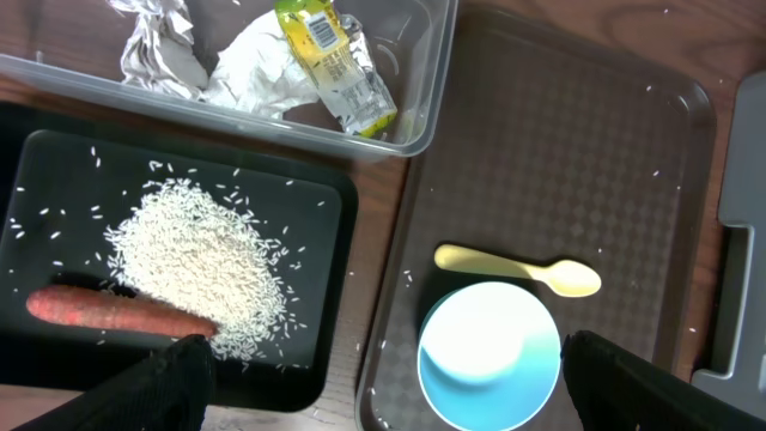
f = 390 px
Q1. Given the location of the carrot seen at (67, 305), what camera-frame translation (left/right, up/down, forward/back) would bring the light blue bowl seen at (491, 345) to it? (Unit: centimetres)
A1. Left 32.7 centimeters, then up 5.1 centimeters, then back 6.9 centimeters.

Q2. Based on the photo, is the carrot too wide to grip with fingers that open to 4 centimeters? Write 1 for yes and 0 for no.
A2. 0

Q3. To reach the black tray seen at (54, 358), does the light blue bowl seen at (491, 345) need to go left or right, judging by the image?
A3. Left.

